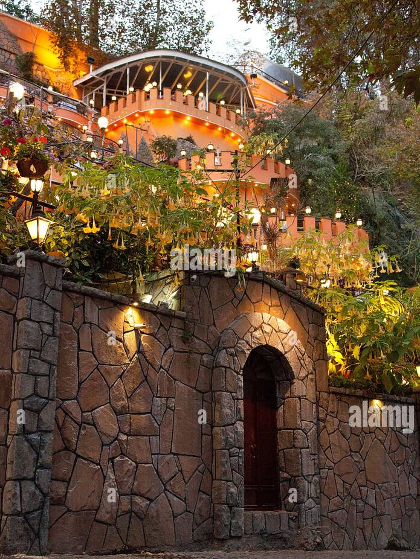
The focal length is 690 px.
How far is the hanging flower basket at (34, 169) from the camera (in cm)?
840.6
